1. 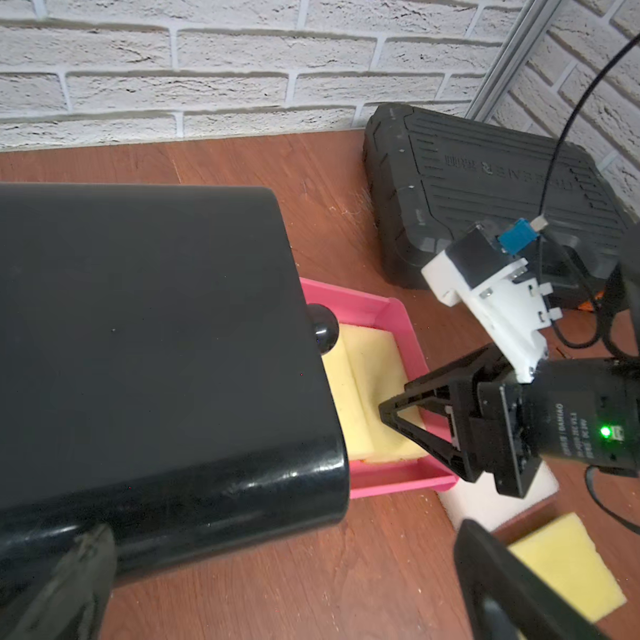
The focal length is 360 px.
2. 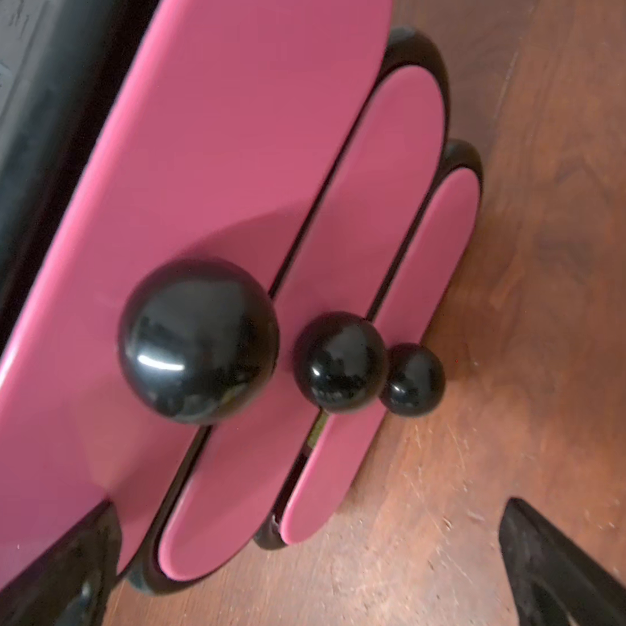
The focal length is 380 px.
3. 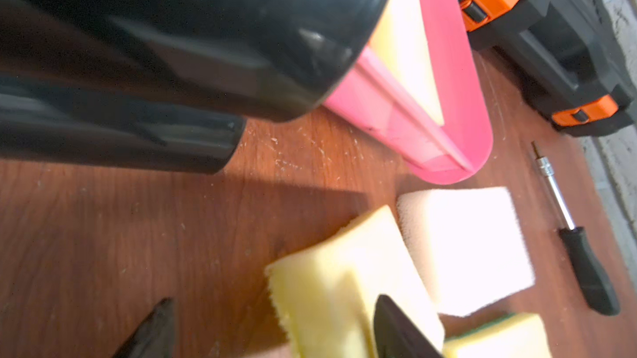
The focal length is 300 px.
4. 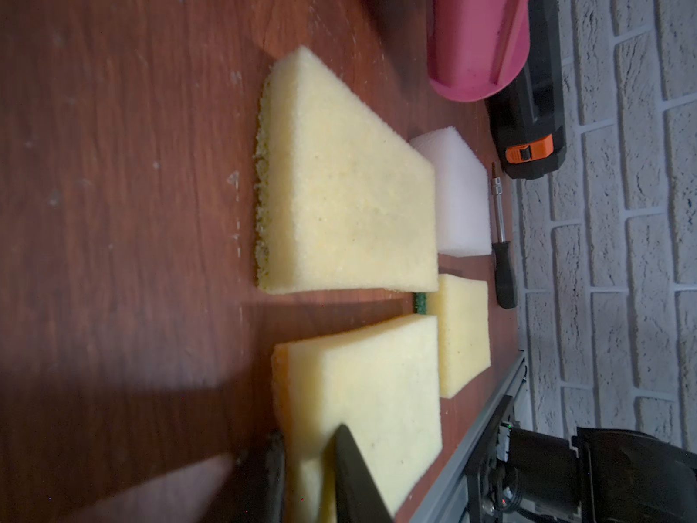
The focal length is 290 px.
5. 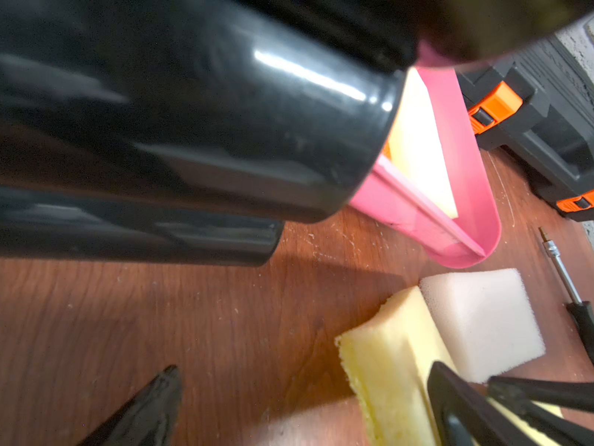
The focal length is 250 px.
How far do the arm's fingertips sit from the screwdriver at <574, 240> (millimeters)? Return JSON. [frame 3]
{"answer_mm": 392}
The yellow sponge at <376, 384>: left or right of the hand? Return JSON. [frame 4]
{"answer": "right"}
